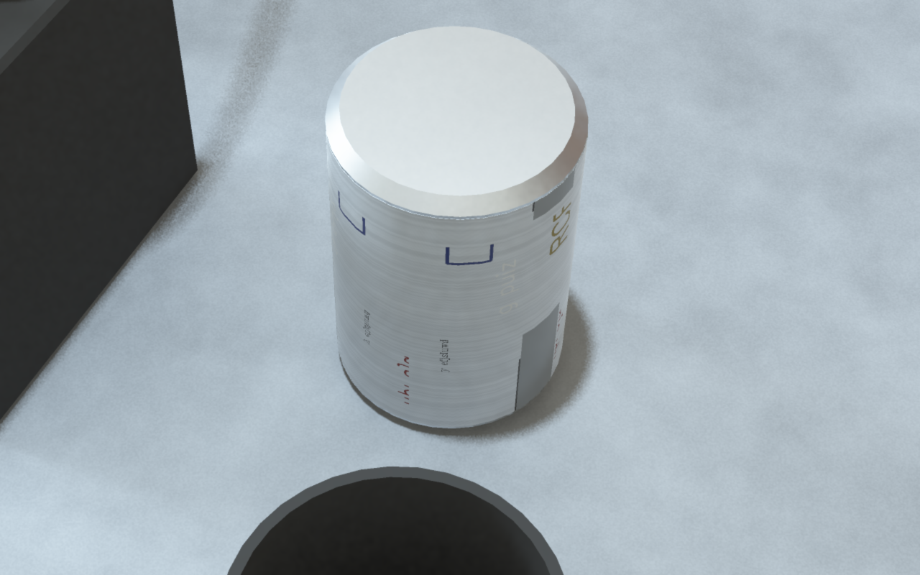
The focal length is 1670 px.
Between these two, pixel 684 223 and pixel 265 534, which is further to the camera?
pixel 684 223

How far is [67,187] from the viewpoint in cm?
51.2

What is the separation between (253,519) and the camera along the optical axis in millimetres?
508

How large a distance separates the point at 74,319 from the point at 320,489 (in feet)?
0.601

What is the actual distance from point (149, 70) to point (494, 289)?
14.3cm

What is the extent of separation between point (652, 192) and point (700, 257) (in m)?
0.033

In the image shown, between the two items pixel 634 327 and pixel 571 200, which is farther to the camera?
pixel 634 327

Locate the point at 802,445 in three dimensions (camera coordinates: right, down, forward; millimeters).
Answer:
(109, 50, 530)

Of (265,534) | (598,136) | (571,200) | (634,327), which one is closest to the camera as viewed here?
(265,534)

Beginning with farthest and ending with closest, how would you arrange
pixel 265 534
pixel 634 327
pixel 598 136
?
pixel 598 136 > pixel 634 327 > pixel 265 534

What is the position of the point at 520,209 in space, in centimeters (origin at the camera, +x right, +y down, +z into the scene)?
(1.6, -2.1, 45.0)

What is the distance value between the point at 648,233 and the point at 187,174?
163mm

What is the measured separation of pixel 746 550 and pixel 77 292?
0.750 ft

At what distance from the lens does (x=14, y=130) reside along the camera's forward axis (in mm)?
472

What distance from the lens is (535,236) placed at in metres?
0.464

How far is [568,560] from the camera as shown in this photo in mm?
502

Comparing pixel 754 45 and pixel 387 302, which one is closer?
pixel 387 302

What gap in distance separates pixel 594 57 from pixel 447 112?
0.186 m

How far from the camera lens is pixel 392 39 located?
482mm

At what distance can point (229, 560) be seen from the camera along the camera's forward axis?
0.499m

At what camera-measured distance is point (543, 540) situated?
38.7cm

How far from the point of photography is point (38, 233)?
506 millimetres

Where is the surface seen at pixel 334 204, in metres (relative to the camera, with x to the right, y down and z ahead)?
(-0.036, -0.024, 0.477)
